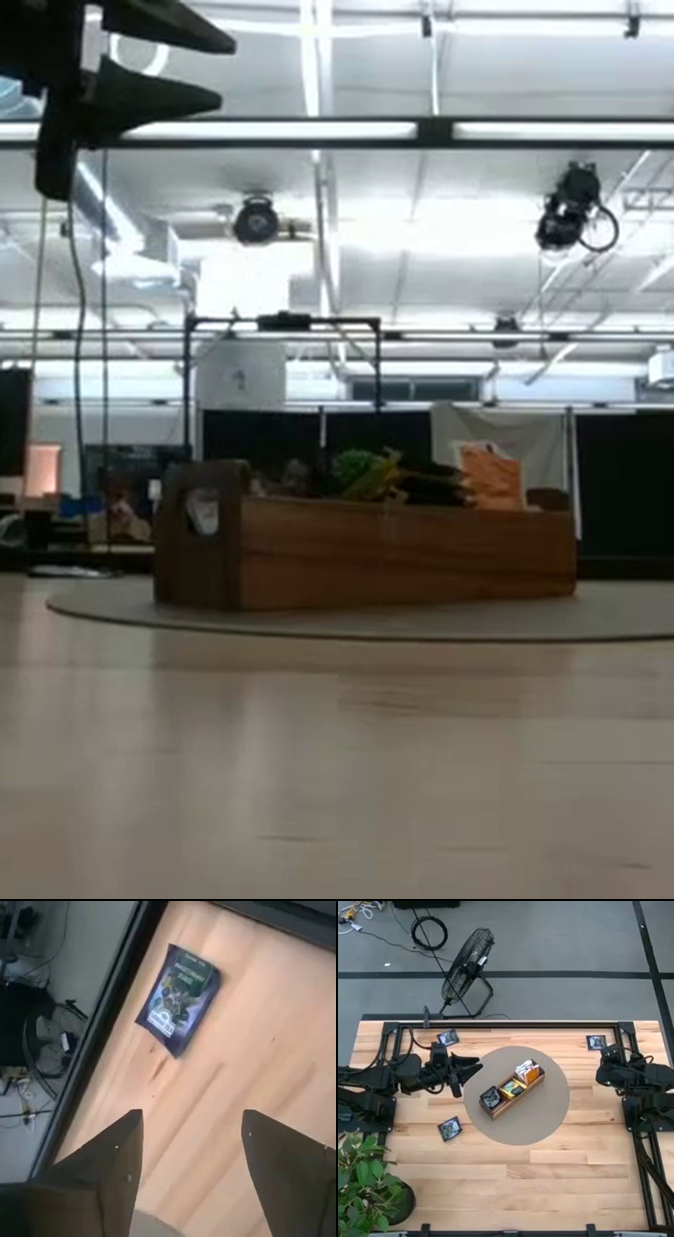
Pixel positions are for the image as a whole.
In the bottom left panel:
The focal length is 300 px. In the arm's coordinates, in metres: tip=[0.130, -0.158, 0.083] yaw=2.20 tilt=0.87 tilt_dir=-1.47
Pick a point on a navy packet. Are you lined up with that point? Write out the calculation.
Navy packet: pixel (177, 999)
Where the gripper would land if lowered vertically: (302, 1106)
Error right in the image ≈ -0.098 m
Error up in the image ≈ 0.081 m
Image right, in the arm's axes = (cos(yaw), sin(yaw)) = (cos(2.20), sin(2.20)) = (-0.589, 0.808)
Image up, in the arm's axes = (-sin(yaw), cos(yaw)) = (-0.808, -0.589)
Move = error right × image right + error up × image up = -0.098 × (-0.589, 0.808) + 0.081 × (-0.808, -0.589) = (-0.008, -0.127) m
New position = tip + move = (0.130, -0.158) + (-0.008, -0.127) = (0.122, -0.285) m
Distance to move = √((-0.008)² + (-0.127)²) = 0.127 m
Lined up (within 0.02 m)? 0.127 ≥ 0.02, so no
